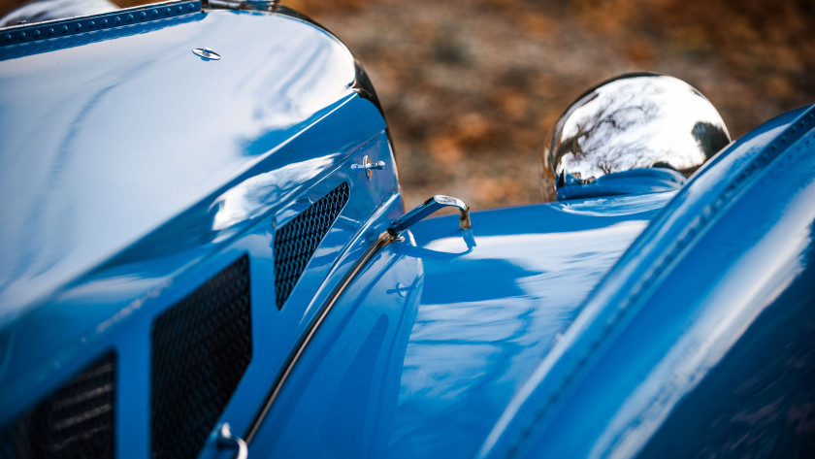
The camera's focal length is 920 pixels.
Input: Camera-wise, pixel <72, 37> or the metal clasp at pixel <430, 210>, which is closer?
Output: Pixel <72, 37>.
Input: Tell me if the black mesh vent at pixel <304, 240> is beyond 20 in from the camera. (yes/no)
Output: Yes.
Input: From where the camera sits, does the chrome trim strip at pixel <314, 328> lie nearer than pixel <182, 214>? (yes/no)
Output: No.
Input: Estimate the real-world distance between the black mesh vent at pixel <304, 240> and the metal clasp at pixel <430, 210>.
Output: ~8.5 in.
Input: Which lies at a shorter distance from the camera: pixel <170, 377> or pixel <398, 357>?
Output: Pixel <170, 377>.
